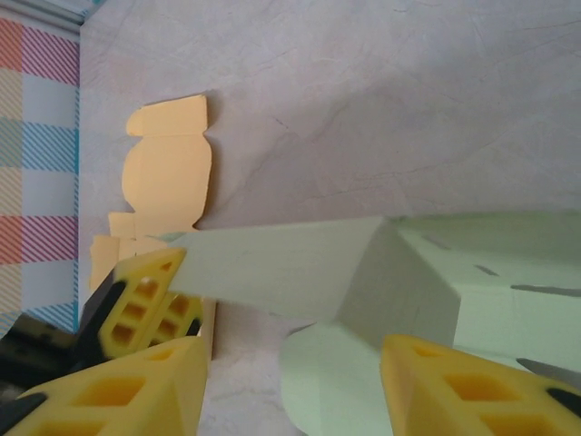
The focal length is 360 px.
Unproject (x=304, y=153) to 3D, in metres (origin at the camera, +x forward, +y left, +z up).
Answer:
(0.287, -0.015, 0.053)

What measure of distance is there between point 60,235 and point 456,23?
2.443 ft

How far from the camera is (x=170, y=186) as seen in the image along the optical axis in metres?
0.426

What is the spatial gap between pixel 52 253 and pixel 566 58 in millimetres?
795

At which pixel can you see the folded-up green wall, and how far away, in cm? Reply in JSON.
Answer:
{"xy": [272, 268], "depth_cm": 12.2}

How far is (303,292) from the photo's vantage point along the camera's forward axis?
0.102 meters

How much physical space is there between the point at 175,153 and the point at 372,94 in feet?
0.839

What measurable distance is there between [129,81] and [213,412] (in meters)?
0.448

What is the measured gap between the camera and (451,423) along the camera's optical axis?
0.055 metres

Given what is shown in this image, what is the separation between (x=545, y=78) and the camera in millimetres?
180

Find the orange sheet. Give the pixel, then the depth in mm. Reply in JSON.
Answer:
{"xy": [168, 173], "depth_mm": 429}

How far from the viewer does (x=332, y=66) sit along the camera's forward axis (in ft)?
0.882

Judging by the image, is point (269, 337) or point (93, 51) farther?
point (93, 51)

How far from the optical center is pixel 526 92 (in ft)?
0.607

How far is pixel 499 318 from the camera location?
0.194 meters

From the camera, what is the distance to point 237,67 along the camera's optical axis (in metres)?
0.345

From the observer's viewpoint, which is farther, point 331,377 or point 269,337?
point 269,337

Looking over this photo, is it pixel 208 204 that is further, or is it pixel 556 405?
pixel 208 204

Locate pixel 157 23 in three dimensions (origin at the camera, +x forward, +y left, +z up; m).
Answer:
(0.453, 0.165, 0.251)
